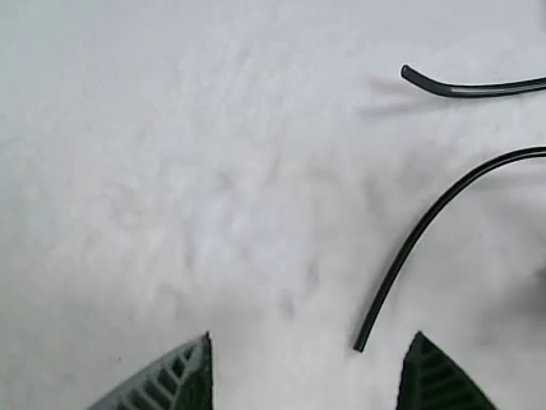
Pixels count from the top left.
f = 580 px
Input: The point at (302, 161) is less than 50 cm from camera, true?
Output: Yes
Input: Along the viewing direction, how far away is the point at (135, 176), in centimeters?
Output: 20.1 cm
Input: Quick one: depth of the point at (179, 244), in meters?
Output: 0.191 m
